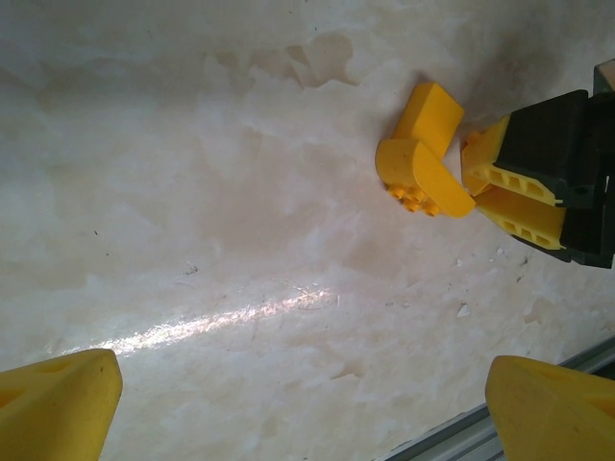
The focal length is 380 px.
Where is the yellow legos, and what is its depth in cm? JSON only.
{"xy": [423, 154], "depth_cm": 20.2}
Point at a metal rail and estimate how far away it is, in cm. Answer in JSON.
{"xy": [467, 438], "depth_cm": 34.2}
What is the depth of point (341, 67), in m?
0.203
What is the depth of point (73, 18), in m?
0.145
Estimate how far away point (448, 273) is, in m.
0.280
